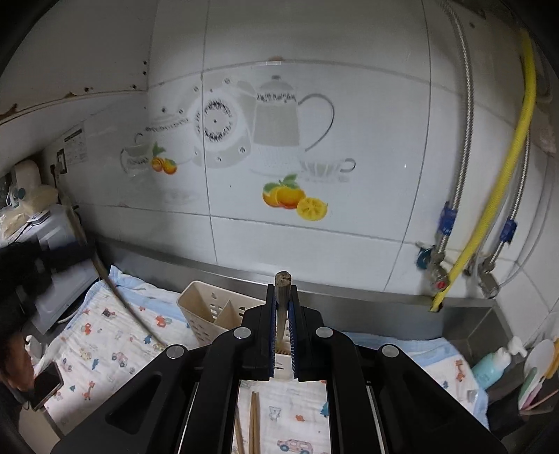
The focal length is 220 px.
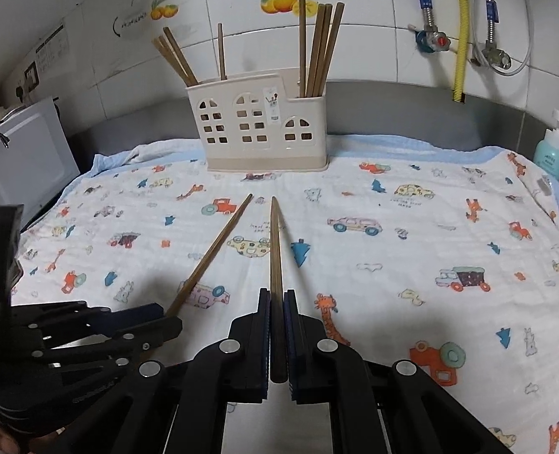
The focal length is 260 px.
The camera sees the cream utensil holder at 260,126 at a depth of 331 millimetres.
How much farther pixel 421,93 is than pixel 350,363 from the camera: 291 millimetres.
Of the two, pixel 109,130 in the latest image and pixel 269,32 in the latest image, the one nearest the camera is pixel 269,32 in the latest image.
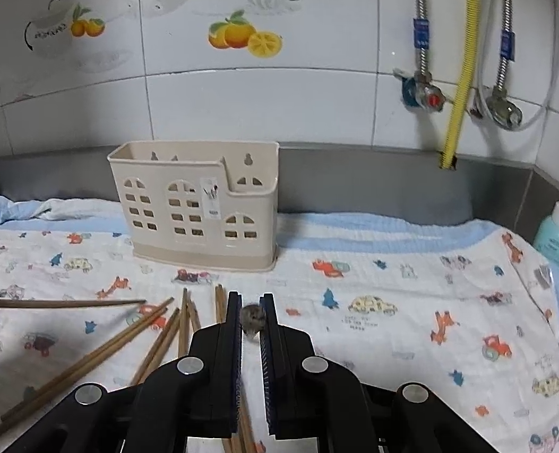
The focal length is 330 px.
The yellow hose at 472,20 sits 310 millimetres from the camera.
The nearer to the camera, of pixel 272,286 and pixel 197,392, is pixel 197,392.
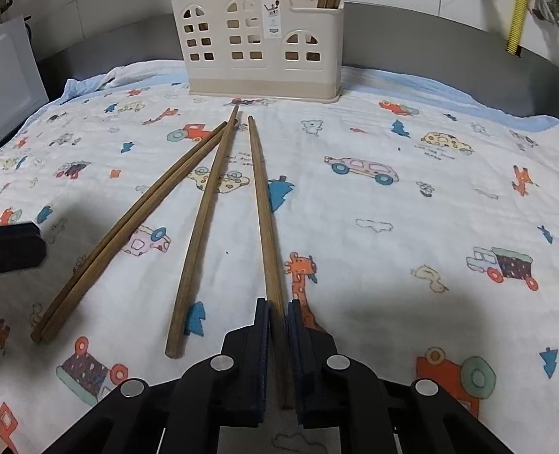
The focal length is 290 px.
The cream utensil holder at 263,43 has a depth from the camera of 260 millimetres.
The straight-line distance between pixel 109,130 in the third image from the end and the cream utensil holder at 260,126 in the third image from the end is 430 millimetres.
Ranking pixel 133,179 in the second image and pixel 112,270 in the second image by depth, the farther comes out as pixel 133,179 in the second image.
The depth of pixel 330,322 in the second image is 176 millimetres.
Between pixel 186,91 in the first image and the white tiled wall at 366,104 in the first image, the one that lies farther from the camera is pixel 186,91 in the first image.
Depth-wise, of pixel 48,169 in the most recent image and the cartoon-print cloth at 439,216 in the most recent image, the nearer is the cartoon-print cloth at 439,216 in the most recent image.
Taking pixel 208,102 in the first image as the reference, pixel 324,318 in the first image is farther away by 127 millimetres.
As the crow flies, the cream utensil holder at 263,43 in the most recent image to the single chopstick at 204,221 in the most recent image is 211 millimetres.
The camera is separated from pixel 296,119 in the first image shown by 259 millimetres.
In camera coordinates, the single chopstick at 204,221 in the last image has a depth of 174 millimetres.
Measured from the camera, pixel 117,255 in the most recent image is 159 millimetres away.
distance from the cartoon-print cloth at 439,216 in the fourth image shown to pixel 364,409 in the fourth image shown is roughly 149 millimetres
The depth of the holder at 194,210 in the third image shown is 354 millimetres.
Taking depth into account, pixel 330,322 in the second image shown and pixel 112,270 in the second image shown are 238 millimetres apart.
